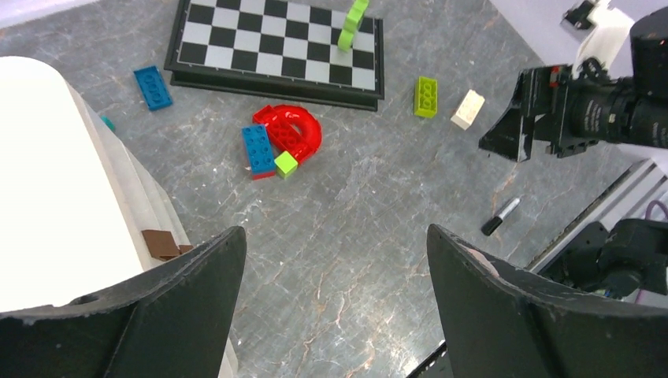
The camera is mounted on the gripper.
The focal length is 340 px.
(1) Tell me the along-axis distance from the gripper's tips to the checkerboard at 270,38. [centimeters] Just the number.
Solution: 41.9
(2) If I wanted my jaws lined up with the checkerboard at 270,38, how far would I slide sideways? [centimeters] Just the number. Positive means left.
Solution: 9.9
